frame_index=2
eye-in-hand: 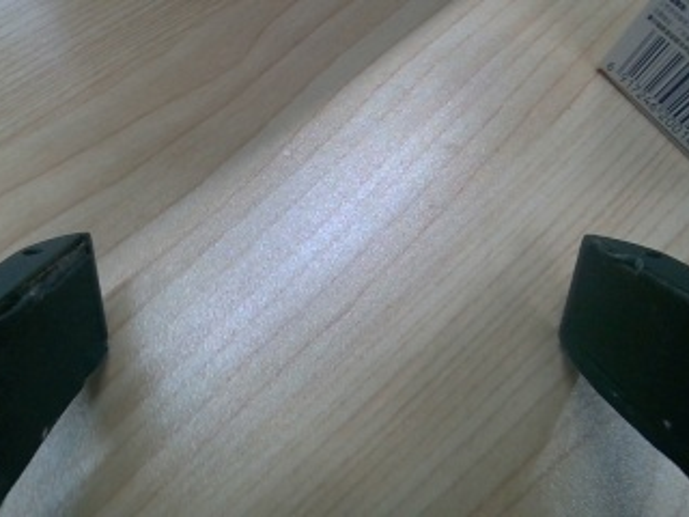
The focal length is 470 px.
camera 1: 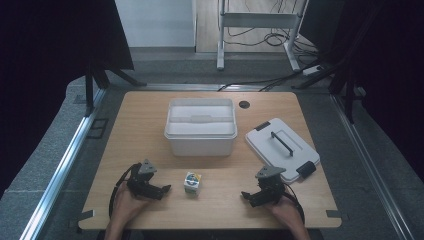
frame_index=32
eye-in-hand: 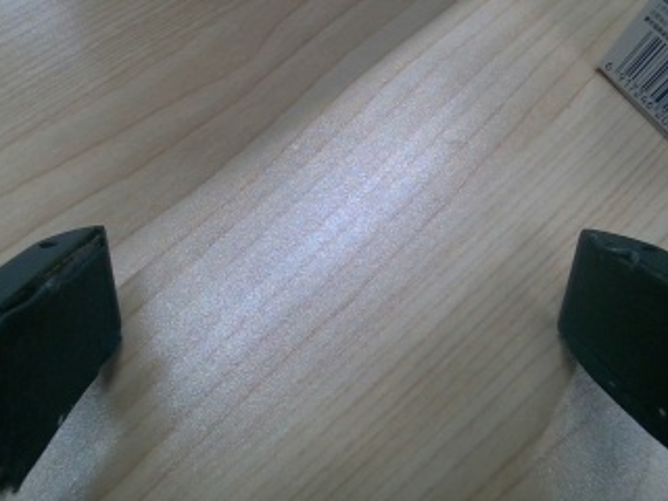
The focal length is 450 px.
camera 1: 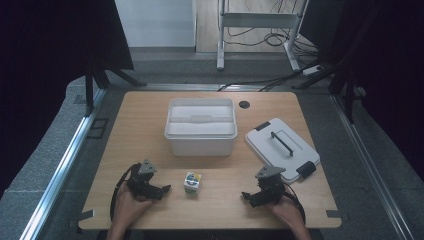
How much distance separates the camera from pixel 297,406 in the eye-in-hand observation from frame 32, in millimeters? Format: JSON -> {"result_mm": 91}
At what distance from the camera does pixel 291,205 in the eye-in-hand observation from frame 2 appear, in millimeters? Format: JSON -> {"result_mm": 108}
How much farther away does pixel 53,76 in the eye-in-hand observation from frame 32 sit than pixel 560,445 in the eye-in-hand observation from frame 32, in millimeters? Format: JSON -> {"result_mm": 27}
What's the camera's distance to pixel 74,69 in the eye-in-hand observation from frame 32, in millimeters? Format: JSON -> {"result_mm": 120}
